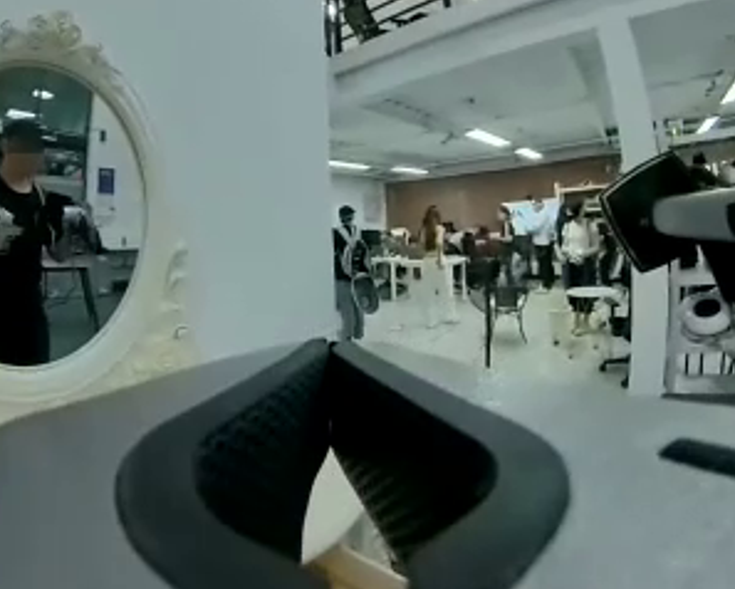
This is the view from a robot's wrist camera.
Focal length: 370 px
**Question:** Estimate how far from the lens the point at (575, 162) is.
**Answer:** 509.9 cm

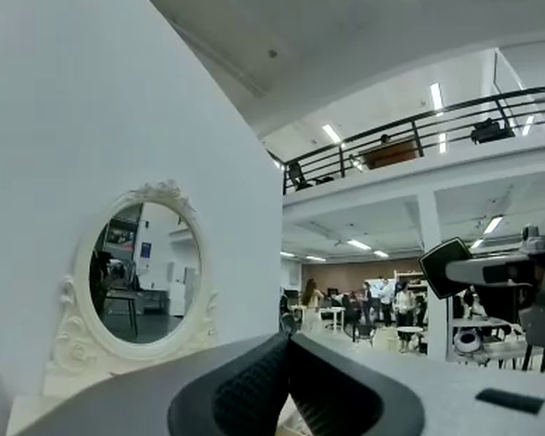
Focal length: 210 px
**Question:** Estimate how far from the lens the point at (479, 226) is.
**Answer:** 325.8 cm

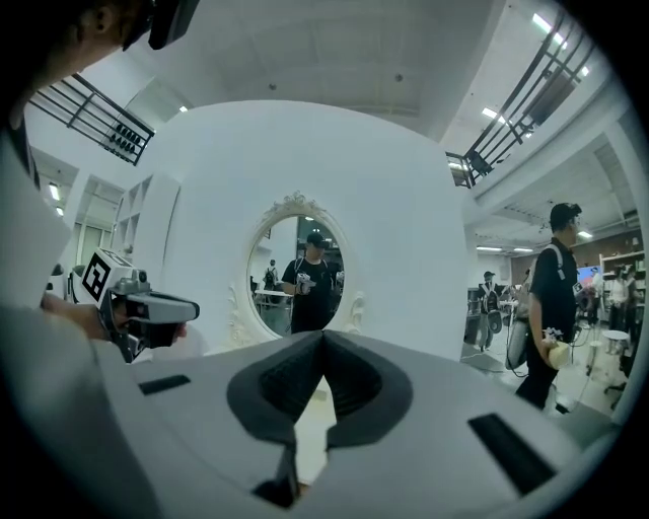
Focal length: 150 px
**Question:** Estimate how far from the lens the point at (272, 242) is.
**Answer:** 70.5 cm

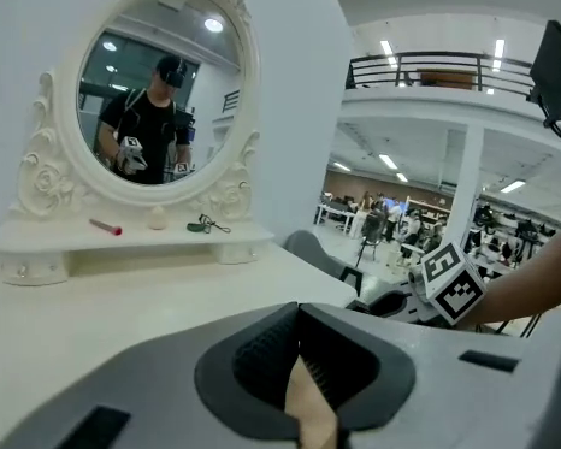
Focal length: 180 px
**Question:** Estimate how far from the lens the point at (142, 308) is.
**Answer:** 29.0 cm

